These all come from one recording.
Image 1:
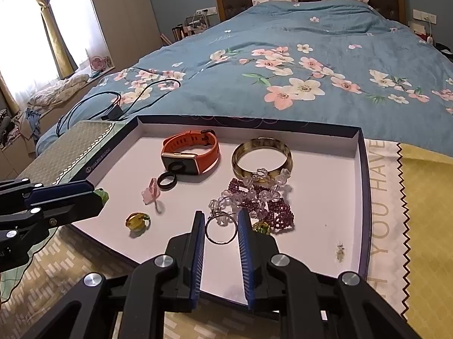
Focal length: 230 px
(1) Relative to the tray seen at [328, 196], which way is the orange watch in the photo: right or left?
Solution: left
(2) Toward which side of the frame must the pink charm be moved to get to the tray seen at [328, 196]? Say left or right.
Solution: right
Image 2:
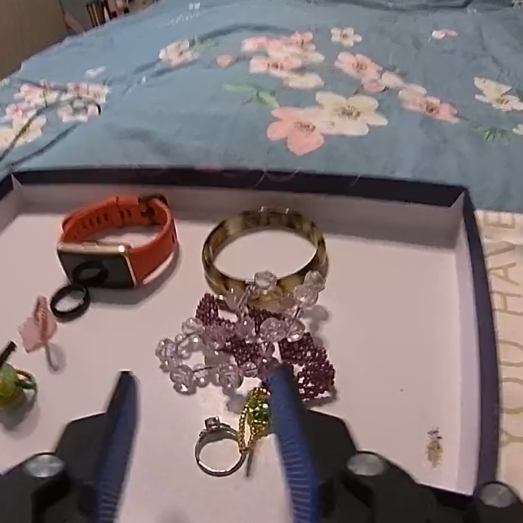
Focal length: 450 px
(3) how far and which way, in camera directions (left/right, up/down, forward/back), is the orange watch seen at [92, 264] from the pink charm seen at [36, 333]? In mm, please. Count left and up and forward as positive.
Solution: -26, +34, +12
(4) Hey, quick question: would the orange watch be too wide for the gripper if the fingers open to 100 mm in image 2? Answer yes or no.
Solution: No.
